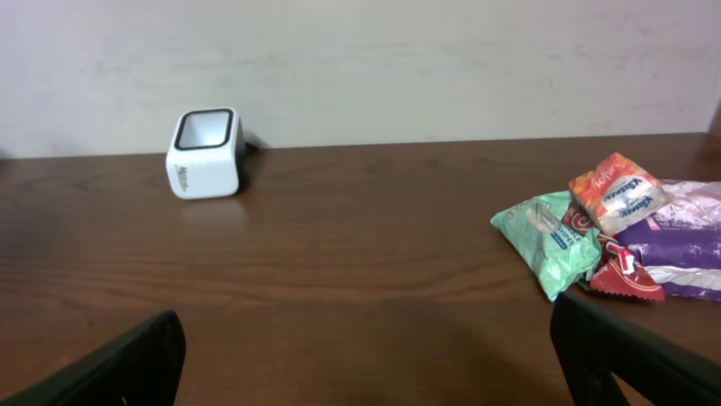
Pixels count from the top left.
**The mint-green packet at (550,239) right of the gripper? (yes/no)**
Yes.

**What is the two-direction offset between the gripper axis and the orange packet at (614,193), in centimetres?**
The alignment correction needed for the orange packet at (614,193) in the gripper's frame is 21.5 cm right and 4.9 cm down.

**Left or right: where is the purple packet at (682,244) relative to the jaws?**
Relative to the gripper, the purple packet at (682,244) is on the right.

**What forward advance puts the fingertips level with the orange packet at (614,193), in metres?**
The forward offset of the orange packet at (614,193) from the gripper's fingertips along the approach axis is 0.209 m.

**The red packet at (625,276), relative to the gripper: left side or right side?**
Aligning the TCP with the red packet at (625,276) requires a shift to the right.

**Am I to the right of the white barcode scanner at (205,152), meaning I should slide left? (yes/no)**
Yes.

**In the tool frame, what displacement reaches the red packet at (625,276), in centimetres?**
In the end effector's own frame, reaching the red packet at (625,276) takes a move of 20.8 cm right, 9.9 cm down and 16.2 cm forward.

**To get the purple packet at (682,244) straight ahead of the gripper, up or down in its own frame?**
To aim directly at the purple packet at (682,244), the end effector must shift, in its own frame, down.

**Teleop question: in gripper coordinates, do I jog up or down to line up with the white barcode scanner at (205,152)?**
In the gripper frame, the vertical direction toward the white barcode scanner at (205,152) is down.

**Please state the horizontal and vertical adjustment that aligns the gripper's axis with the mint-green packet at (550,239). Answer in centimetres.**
In the tool frame, pointing the fingers straight at the mint-green packet at (550,239) calls for a shift of 16.7 cm right and 9.1 cm down.

